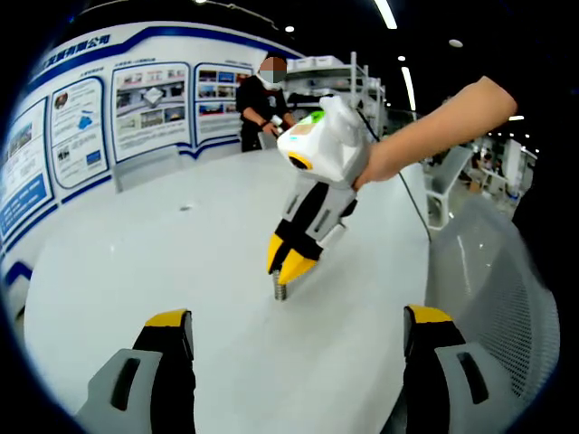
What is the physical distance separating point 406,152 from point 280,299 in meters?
0.251

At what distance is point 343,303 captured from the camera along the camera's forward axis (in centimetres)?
24.5

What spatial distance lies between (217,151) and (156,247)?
7.640 feet

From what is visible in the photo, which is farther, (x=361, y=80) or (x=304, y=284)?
(x=361, y=80)

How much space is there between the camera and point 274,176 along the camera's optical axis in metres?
0.751

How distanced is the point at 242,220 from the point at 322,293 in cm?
26.5

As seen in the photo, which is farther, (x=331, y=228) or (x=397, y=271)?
(x=397, y=271)

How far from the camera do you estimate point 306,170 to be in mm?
191

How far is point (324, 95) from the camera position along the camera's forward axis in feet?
6.983

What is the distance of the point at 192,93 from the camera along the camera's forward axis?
1.649 metres

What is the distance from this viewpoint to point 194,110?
1785mm

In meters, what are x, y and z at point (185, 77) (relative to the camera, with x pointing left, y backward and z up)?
(1.255, -1.459, 1.658)

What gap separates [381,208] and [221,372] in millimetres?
532

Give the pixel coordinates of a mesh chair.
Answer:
(507, 299)

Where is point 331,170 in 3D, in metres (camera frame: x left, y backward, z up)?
(-0.033, -0.167, 0.046)

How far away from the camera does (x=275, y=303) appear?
0.245 meters

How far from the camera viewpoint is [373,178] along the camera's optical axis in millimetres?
204

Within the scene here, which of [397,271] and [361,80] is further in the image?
[361,80]
